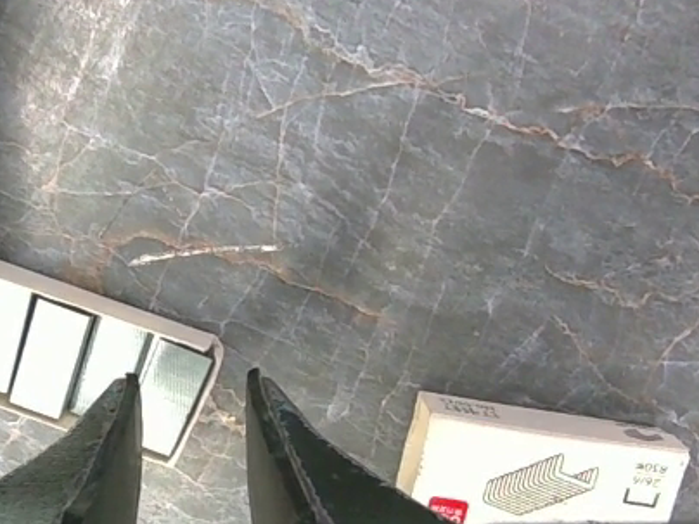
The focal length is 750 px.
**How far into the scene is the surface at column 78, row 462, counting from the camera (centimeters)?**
About 9.1 cm from the camera.

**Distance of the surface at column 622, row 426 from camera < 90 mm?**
no

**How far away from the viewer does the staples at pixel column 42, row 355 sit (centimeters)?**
Roughly 16.1 cm from the viewpoint.

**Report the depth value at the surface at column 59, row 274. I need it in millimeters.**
It's roughly 163 mm from the lens.

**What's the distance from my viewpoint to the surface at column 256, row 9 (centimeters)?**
It's roughly 15.4 cm from the lens.

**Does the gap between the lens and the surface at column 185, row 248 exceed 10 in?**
no

